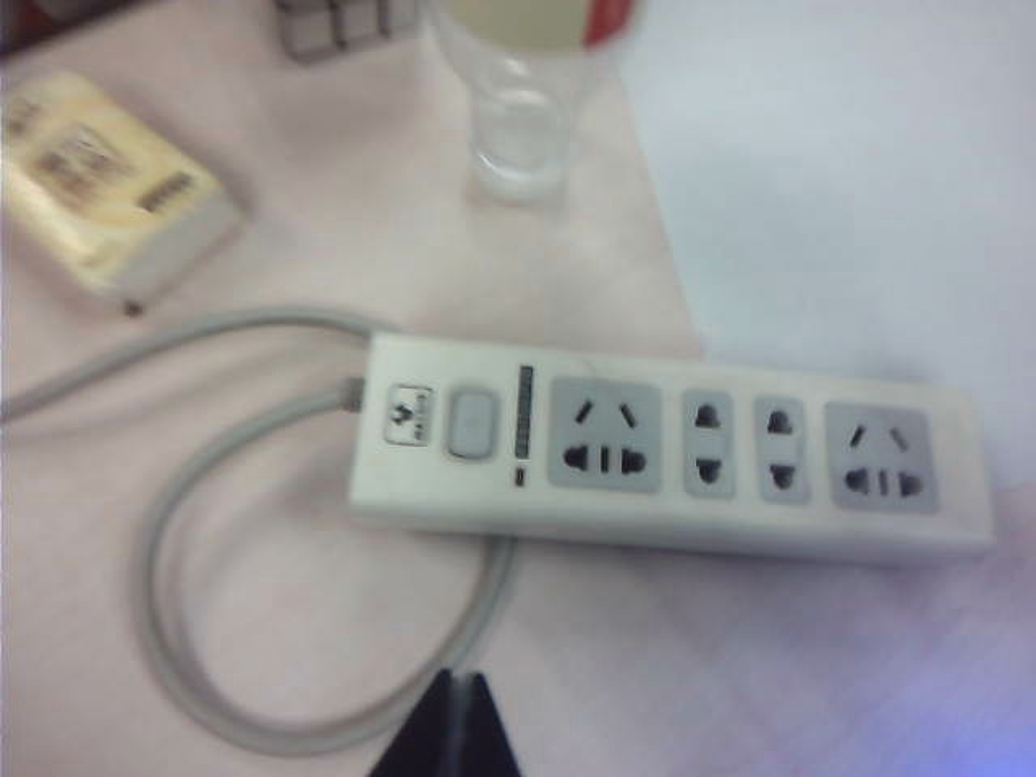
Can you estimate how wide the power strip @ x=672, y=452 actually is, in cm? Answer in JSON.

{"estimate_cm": 5.7}

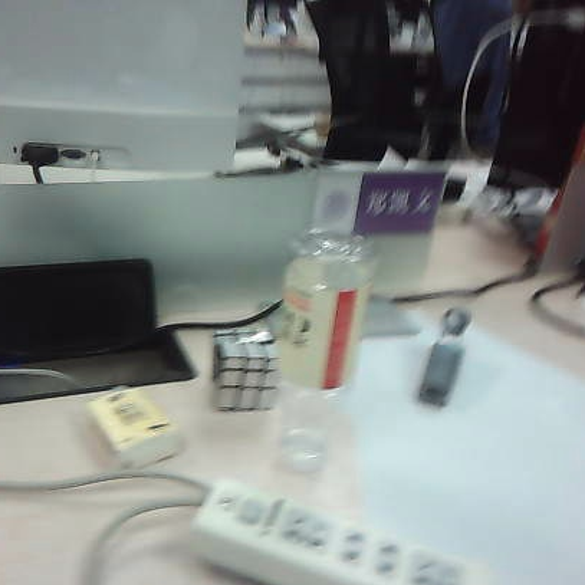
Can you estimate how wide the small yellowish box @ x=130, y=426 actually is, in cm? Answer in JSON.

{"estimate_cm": 5.7}

